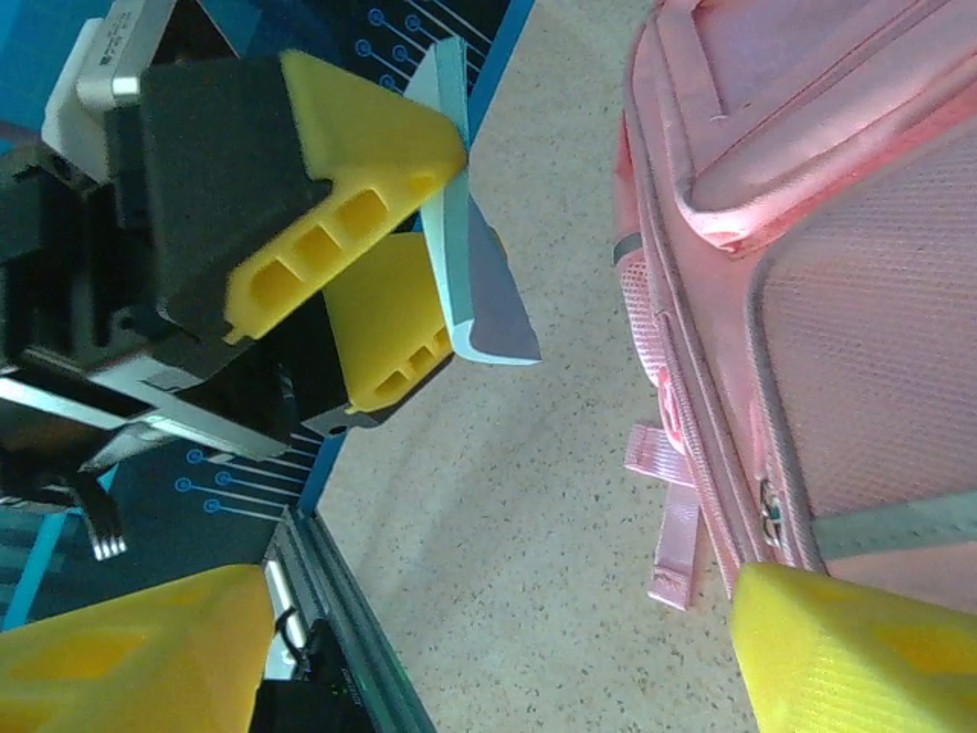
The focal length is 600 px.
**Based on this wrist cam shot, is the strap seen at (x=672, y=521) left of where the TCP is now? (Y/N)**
N

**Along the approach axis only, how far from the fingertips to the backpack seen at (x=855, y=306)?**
Roughly 7.5 centimetres ahead of the tips.

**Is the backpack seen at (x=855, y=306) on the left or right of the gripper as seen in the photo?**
Right, as far as I can tell.

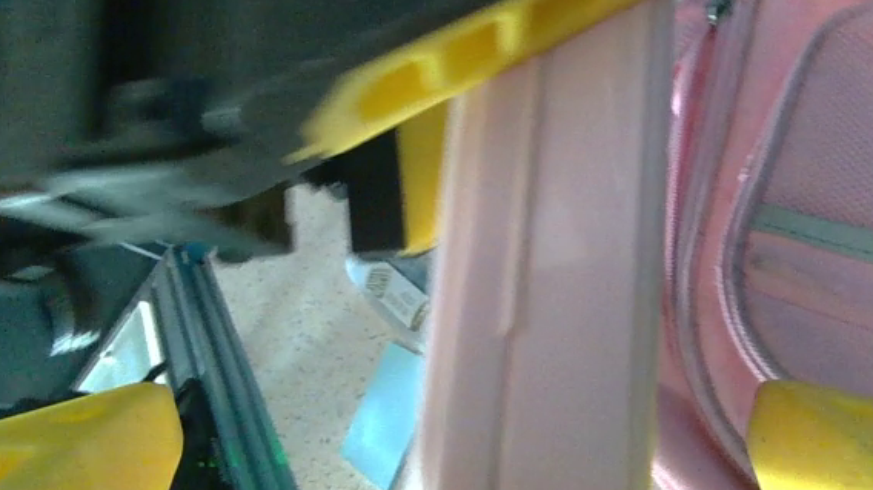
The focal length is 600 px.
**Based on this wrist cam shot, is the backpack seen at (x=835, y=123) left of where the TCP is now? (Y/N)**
N

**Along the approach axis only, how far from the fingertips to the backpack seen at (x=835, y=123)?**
Roughly 11.0 centimetres ahead of the tips.

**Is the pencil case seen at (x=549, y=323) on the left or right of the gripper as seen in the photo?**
Right, as far as I can tell.

